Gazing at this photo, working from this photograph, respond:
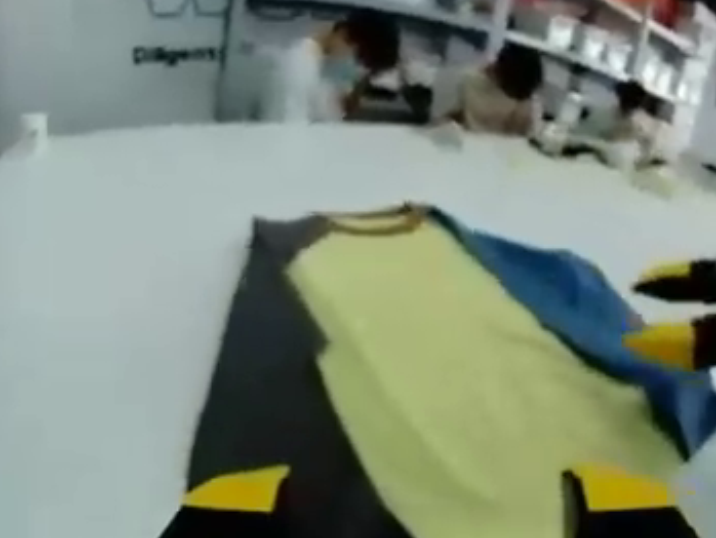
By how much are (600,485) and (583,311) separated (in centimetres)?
33.4

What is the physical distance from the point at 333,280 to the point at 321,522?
23.6cm

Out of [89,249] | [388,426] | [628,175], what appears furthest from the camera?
[628,175]

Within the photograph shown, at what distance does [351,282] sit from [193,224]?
0.219m

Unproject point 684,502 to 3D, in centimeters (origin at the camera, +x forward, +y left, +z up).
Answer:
(18.4, -19.6, -14.6)

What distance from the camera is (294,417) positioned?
9.43 inches

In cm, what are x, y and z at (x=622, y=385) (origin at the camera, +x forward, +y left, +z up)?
(27.8, -19.8, -8.8)

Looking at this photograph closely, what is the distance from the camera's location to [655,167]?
132.3 cm

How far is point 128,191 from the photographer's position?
57.3 cm

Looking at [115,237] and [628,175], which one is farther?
[628,175]

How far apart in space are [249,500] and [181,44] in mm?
2824

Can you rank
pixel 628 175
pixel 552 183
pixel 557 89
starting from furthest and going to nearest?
pixel 557 89, pixel 628 175, pixel 552 183

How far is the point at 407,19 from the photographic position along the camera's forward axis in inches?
104.12

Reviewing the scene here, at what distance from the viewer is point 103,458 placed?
19.9 cm

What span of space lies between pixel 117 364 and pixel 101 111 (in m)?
2.620

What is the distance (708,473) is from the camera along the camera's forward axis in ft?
0.659

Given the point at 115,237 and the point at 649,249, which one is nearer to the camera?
the point at 115,237

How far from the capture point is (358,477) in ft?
0.685

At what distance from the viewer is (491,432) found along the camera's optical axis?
0.245 m

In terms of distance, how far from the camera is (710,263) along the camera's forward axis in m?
0.234

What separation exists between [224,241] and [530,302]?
0.319 m

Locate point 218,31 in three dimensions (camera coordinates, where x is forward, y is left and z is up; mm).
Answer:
(2326, 908, 1454)

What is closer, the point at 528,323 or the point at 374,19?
the point at 528,323
